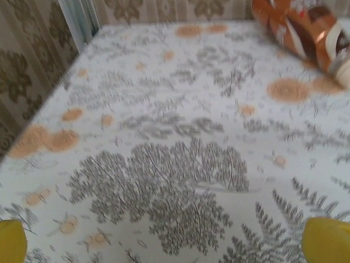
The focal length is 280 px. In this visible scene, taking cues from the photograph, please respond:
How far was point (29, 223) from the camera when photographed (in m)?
0.222

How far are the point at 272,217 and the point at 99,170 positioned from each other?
14.9cm

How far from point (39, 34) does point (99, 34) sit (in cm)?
9.0

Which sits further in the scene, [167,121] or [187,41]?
[187,41]

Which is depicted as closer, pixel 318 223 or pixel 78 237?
pixel 318 223

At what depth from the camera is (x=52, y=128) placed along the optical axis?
0.298 metres

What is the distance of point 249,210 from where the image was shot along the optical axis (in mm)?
212

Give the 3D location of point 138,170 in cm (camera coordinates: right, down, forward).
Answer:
(-3.3, 3.4, 24.8)

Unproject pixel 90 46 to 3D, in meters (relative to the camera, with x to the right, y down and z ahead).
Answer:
(-0.128, -0.129, 0.414)

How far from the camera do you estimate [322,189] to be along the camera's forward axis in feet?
0.714

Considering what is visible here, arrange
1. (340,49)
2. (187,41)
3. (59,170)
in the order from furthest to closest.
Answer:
1. (187,41)
2. (340,49)
3. (59,170)

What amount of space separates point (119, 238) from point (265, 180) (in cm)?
12.3

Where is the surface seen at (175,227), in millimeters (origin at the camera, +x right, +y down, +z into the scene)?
(1, 71, 209)

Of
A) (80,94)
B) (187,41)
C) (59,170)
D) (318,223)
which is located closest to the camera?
(318,223)

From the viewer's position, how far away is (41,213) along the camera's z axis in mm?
228

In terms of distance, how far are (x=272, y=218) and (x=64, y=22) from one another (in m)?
0.433

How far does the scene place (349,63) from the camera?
272 mm

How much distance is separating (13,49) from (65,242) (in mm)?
274

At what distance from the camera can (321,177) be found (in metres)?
0.225

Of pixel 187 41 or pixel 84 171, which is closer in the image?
pixel 84 171

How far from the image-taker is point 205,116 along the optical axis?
0.933ft

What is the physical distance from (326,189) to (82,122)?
237 millimetres

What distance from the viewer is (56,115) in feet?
1.026
